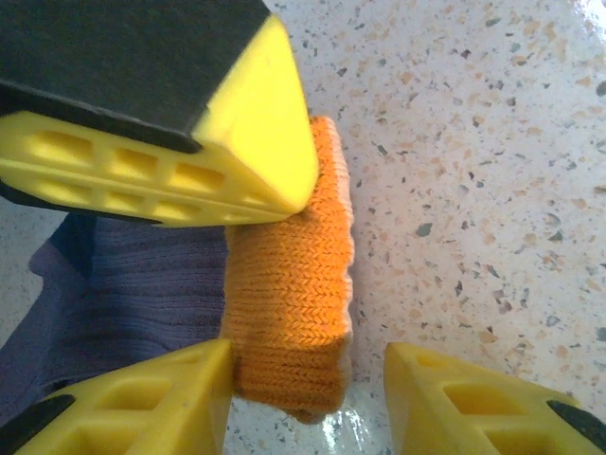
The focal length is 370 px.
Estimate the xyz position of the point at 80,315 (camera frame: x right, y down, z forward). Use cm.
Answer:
(-10.1, 4.0, 16.6)

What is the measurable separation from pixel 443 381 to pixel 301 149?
0.184 ft

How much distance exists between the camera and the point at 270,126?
0.238ft

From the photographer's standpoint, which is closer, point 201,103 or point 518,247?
point 201,103

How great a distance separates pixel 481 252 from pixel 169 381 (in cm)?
8.2

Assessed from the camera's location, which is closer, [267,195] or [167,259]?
[267,195]

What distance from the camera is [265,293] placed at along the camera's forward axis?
0.096 meters

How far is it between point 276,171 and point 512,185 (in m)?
0.064

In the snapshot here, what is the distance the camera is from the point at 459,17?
0.108m

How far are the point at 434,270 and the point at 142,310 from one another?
0.380 feet

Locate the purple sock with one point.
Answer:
(133, 285)

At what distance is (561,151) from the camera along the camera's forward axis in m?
0.091

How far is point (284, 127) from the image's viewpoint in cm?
7.7

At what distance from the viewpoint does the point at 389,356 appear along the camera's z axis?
0.087 metres

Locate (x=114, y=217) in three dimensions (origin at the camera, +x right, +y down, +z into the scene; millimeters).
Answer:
(-48, -2, 94)

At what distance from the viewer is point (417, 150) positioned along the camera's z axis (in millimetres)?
111

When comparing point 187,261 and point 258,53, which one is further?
point 187,261

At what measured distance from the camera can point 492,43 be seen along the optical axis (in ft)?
0.336
